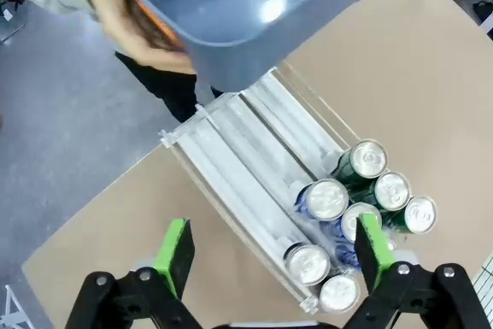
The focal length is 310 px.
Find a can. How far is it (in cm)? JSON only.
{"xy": [323, 200], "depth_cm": 36.7}
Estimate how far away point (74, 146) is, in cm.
135.6
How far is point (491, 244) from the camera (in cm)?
49.0
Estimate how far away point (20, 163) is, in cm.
128.4
